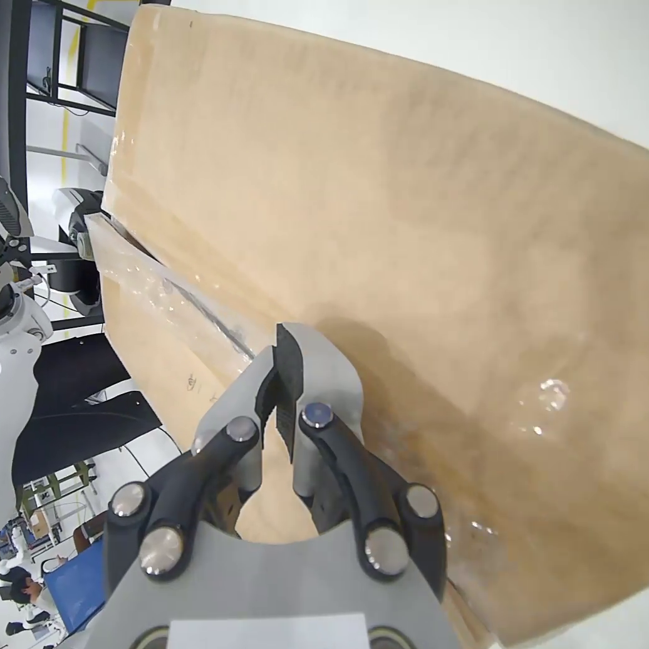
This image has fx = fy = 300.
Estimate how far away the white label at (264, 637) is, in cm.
5.0
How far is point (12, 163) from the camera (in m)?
0.476
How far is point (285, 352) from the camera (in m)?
0.105
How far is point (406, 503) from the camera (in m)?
0.065
